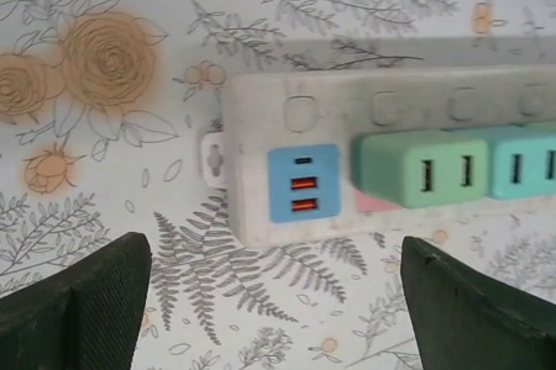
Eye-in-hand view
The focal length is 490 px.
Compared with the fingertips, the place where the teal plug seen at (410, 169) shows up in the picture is higher.
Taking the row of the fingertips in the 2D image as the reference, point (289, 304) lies below it.
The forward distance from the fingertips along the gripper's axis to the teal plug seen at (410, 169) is 4.1 centimeters.
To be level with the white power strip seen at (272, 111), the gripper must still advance 7.8 centimeters.
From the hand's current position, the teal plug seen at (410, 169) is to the right.
